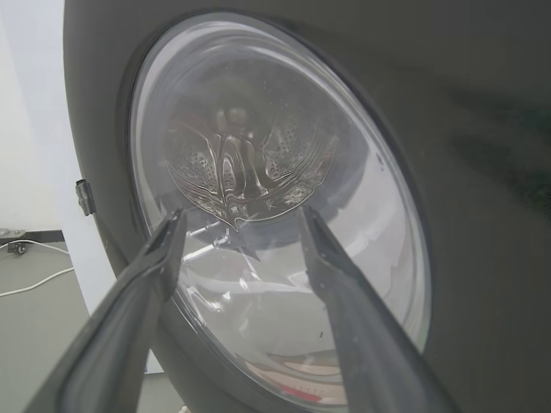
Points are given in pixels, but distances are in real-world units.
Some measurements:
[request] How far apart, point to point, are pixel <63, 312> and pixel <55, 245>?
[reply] about 15.5 inches
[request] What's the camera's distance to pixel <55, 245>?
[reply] about 38.9 inches
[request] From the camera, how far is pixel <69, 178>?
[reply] about 14.0 inches
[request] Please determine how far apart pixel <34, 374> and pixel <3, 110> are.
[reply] about 30.4 inches
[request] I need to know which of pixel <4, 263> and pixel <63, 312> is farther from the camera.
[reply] pixel <4, 263>
